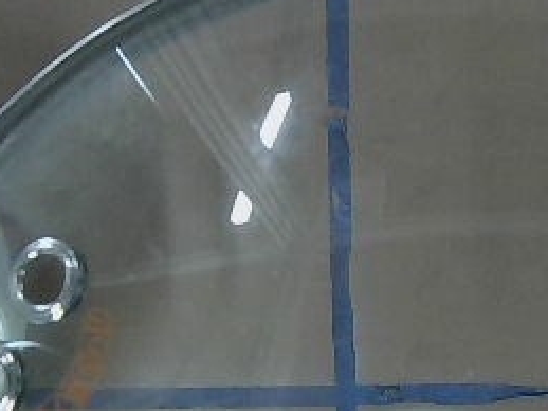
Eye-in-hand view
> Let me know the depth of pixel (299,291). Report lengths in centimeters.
The depth is 45.2 cm.
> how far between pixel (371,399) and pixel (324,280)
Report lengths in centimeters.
Close to 6.0 cm.
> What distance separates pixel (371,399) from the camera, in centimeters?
45.2 cm, roughly.
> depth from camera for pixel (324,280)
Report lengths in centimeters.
Looks like 45.3 cm.
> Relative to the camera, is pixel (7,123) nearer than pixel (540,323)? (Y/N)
Y
